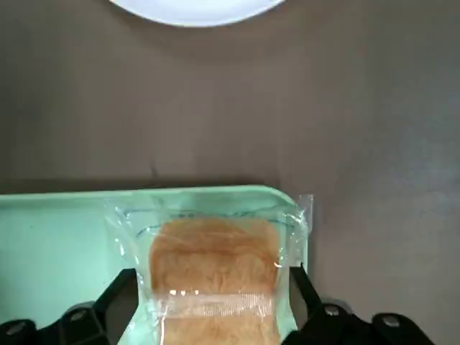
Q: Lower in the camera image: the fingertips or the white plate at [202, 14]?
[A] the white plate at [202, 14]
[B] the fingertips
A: B
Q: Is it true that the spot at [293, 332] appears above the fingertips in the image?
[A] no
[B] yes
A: A
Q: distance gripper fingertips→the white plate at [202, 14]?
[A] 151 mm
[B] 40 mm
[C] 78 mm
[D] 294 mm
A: A
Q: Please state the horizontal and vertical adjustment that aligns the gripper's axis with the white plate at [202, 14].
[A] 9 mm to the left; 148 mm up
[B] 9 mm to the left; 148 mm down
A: A
